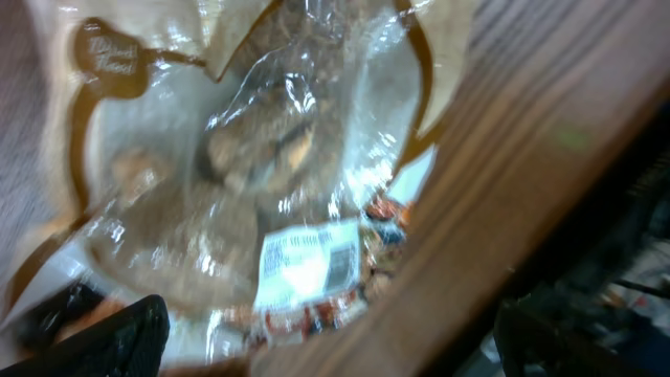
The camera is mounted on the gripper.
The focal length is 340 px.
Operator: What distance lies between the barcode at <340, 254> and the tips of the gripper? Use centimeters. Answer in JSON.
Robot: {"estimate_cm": 5.5}
